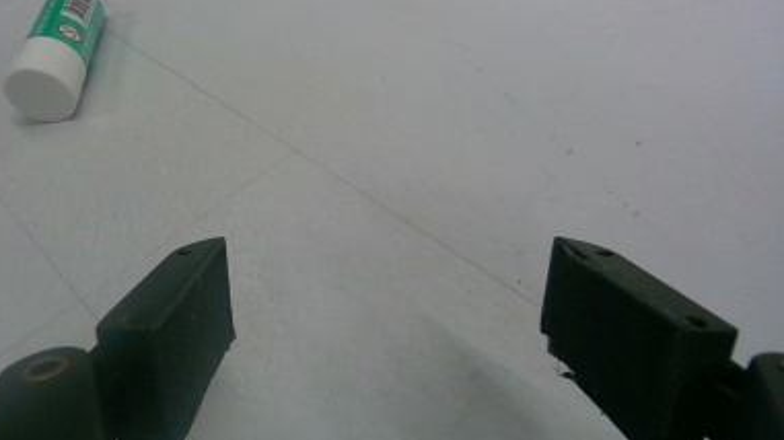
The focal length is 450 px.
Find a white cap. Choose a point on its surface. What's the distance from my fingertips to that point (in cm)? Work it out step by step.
Where the fingertips would meet: pixel (382, 266), depth ≈ 11.2 cm
White cap: pixel (46, 77), depth ≈ 17.8 cm
Ahead = object depth - fingertip depth = 17.8 - 11.2 = 6.6 cm
Right of the fingertips ≈ -12.9 cm
Down from the fingertips ≈ -7.2 cm
Total distance = √(ahead² + right² + down²) = √(6.6² + (-12.9)² + (-7.2)²) = 16.2 cm
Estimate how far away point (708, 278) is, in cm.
14.3
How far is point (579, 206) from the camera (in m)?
0.161
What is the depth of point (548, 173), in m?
0.171
